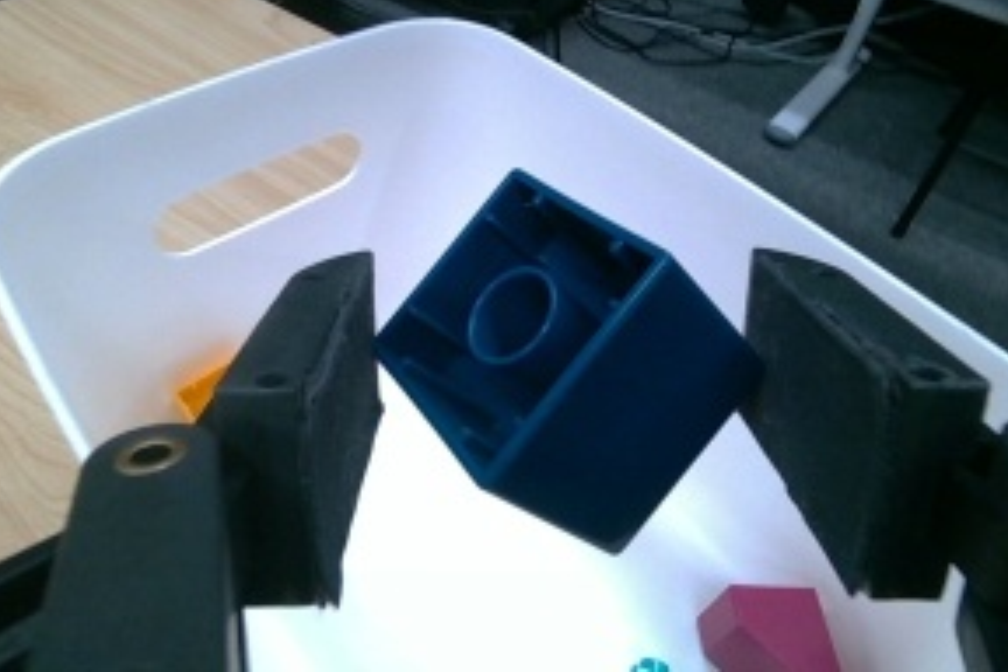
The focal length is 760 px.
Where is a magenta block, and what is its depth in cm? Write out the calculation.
Pixel: (761, 628)
Edge pixels: (701, 628), (824, 628)
Size in the image = 824 − 701 = 123 px
True size ≈ 4.0 cm
Distance from the camera = focal length × true size ÷ size in the image = 760 × 4.0 ÷ 123 = 24.7 cm
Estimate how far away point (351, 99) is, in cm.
27.3
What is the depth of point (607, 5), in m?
1.95
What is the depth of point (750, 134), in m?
1.60
